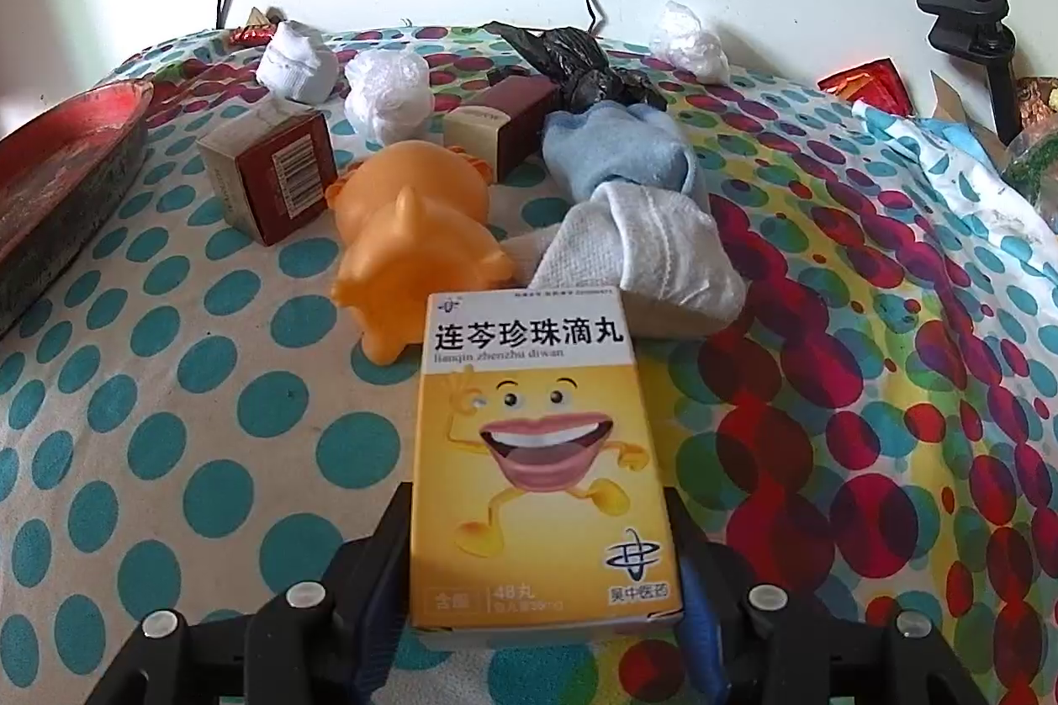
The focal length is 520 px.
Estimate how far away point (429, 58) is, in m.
0.333
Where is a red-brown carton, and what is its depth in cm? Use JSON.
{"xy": [268, 174], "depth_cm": 17.4}
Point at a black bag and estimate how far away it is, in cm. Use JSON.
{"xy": [579, 56], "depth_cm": 25.8}
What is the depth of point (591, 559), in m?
0.091
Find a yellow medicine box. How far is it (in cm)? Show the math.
Pixel: (537, 460)
Endpoints: (415, 472), (653, 457)
Size in the image = sqrt((653 - 415)^2 + (472 - 457)^2) = 238 px
Actual size ≈ 4.9 cm
Distance from the camera = focal length * actual size / size in the image = 520 * 4.9 / 238 = 10.7 cm
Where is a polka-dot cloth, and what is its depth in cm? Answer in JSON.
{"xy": [209, 452], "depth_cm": 13.3}
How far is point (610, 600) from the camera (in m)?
0.087
